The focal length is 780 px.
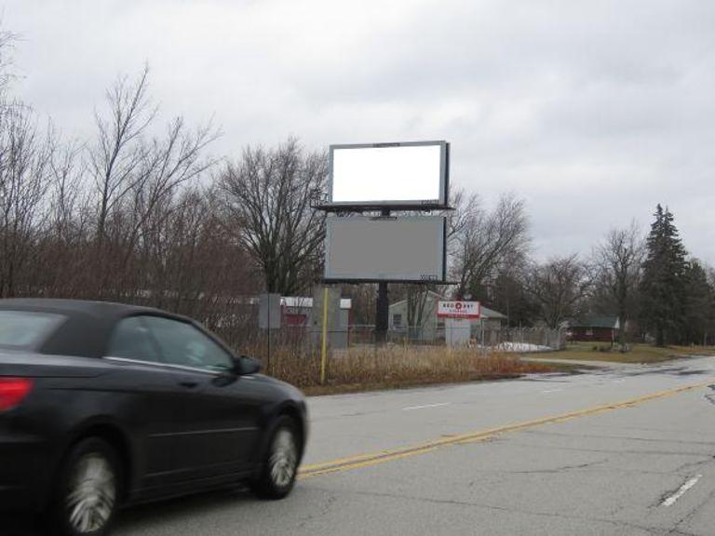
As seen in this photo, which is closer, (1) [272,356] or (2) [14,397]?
(2) [14,397]

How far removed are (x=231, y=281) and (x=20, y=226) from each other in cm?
611

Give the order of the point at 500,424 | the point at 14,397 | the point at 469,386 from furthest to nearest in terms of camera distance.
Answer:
the point at 469,386 → the point at 500,424 → the point at 14,397

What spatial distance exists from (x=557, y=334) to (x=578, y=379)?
114ft

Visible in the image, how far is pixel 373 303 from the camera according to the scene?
72.8 metres

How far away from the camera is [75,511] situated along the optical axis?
501 centimetres

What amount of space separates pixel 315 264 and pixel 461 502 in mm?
55251

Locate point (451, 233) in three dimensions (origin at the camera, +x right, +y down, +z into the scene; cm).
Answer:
(929, -343, 7681)

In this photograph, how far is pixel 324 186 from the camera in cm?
6228

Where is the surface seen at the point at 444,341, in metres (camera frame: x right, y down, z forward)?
(4.18, 3.51, 37.50)

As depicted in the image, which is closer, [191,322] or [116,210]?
[191,322]

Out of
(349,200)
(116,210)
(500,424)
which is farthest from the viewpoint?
(349,200)

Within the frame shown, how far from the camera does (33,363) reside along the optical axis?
488cm

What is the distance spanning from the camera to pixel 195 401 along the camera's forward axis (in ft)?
19.9

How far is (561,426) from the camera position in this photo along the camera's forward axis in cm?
1391

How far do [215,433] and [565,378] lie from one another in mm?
27839

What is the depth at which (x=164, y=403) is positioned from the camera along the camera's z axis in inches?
225

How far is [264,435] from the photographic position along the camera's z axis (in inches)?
272

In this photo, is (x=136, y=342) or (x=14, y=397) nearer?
(x=14, y=397)

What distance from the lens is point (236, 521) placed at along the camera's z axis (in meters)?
6.29

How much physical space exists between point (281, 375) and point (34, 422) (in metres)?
17.2

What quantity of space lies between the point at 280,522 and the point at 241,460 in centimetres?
64

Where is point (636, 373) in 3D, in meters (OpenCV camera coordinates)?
(13.52, 5.12, 37.88)
